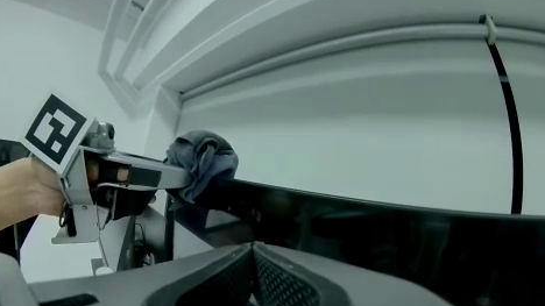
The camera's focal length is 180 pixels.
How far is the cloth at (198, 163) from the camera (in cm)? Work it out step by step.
Actual size ≈ 7.6 cm
Endpoints: (181, 136), (212, 185)
Size in the image = √((212 − 181)² + (185 − 136)²) = 58 px
Depth = focal length × actual size / size in the image = 180 × 7.6 / 58 = 23.6 cm
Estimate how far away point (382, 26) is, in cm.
44.8
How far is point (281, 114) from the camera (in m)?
0.703
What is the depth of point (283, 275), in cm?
7.9
